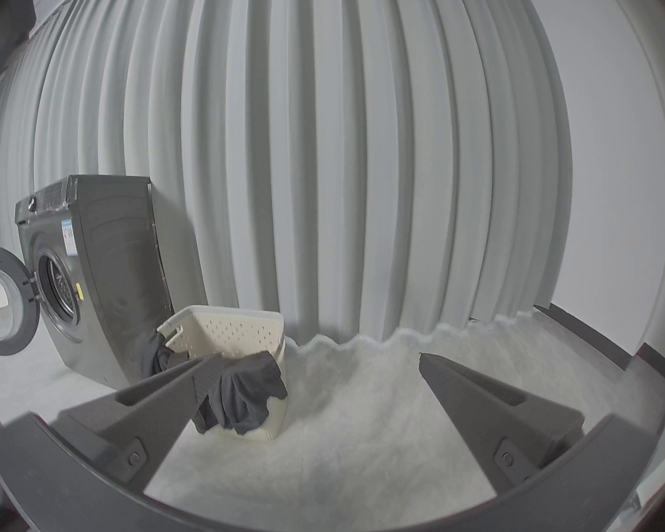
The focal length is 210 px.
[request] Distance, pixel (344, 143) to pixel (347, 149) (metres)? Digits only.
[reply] 0.026
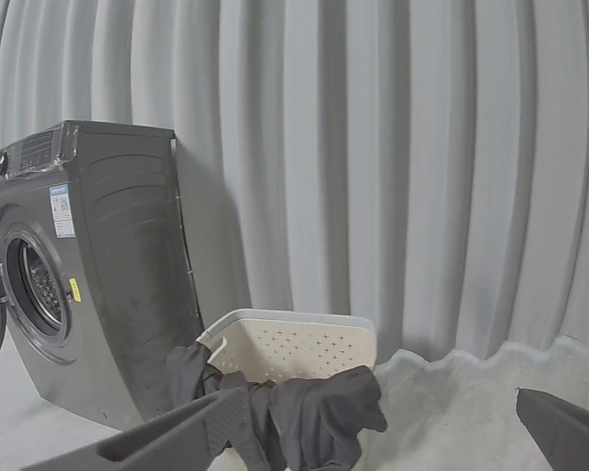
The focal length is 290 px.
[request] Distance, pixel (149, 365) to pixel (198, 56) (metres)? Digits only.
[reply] 0.924
